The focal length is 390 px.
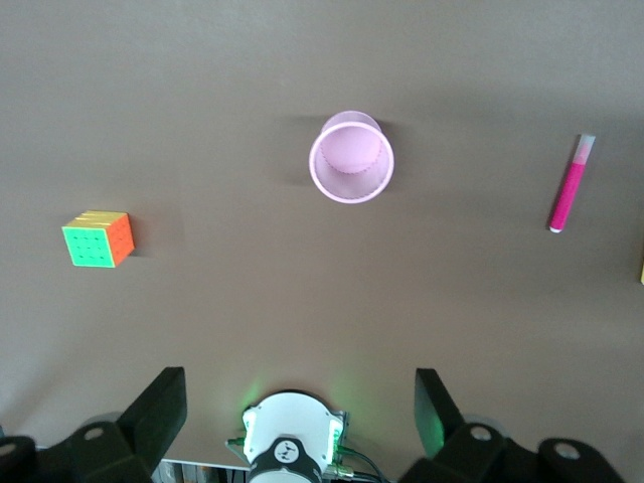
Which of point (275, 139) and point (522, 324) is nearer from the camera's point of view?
point (275, 139)

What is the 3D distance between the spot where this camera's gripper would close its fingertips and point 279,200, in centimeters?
40.4

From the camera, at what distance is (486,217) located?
0.541m

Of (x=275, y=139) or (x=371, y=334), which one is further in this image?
(x=371, y=334)

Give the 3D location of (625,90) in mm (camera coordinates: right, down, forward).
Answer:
(357, -185, 459)

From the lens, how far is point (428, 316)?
2.037ft

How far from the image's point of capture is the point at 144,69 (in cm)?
47.6

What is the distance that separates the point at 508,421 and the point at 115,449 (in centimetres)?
78.4

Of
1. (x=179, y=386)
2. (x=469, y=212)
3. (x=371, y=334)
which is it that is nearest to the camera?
(x=179, y=386)

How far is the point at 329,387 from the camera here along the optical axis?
70.2 centimetres

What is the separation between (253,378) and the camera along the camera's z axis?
0.703 metres

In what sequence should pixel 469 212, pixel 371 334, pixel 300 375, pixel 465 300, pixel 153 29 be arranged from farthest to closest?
pixel 300 375, pixel 371 334, pixel 465 300, pixel 469 212, pixel 153 29

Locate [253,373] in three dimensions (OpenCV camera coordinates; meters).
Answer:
(-0.128, 0.229, 0.696)

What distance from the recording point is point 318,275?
59.7 centimetres

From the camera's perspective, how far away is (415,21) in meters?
0.438

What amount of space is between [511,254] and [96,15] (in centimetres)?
61.8

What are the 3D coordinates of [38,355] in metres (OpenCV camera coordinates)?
(-0.520, 0.200, 0.703)

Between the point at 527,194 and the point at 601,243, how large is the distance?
0.138 meters

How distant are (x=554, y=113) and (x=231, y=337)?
0.575 m

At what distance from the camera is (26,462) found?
0.097 metres

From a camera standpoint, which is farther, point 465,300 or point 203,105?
point 465,300

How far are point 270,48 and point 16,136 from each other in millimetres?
367

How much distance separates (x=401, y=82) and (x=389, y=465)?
0.727 m

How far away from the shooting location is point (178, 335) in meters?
0.666

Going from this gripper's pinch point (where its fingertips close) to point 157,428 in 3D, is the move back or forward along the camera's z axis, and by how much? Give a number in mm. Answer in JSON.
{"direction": "back", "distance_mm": 38}

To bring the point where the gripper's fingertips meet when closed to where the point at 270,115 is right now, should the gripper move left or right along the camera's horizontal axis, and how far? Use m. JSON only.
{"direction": "left", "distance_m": 0.059}

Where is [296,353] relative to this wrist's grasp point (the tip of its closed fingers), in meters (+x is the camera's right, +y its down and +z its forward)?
(-0.039, 0.123, 0.506)
